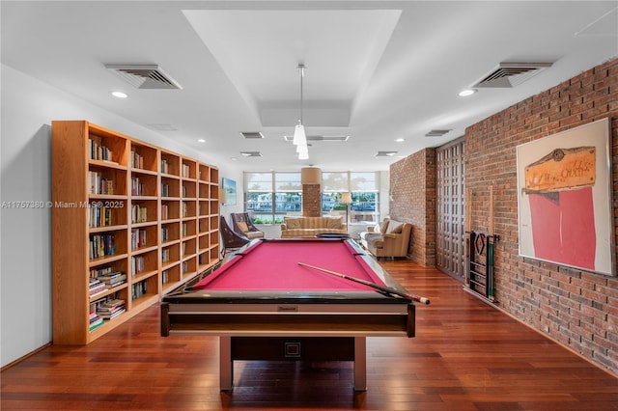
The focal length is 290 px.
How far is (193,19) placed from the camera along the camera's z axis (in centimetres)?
185

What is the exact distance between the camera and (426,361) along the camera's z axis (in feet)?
8.14

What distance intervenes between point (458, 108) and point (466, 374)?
110 inches

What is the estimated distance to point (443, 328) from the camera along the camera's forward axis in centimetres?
311

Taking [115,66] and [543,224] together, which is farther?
[543,224]

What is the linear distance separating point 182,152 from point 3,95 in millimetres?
3198

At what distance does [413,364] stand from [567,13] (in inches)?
104

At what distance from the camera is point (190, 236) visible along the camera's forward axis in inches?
197

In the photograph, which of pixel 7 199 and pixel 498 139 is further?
pixel 498 139

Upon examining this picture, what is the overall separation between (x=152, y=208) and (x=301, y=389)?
10.1 feet

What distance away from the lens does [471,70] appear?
2.44 m

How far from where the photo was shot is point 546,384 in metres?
2.17

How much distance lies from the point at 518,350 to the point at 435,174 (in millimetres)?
4037

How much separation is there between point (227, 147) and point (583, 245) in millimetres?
5311

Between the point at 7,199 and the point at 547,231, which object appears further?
the point at 547,231

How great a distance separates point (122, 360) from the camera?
2.50m

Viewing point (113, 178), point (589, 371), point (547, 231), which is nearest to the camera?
point (589, 371)

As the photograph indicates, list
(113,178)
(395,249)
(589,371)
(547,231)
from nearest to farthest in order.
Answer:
(589,371) → (547,231) → (113,178) → (395,249)

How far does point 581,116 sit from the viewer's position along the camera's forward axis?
255 centimetres

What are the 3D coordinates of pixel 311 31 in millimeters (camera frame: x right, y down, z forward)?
(20, -1426, 2383)

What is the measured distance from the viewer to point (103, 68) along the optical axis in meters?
2.34

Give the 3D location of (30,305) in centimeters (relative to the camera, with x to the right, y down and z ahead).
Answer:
(-244, 88, 255)

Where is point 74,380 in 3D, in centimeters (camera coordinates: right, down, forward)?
(-179, 134, 223)
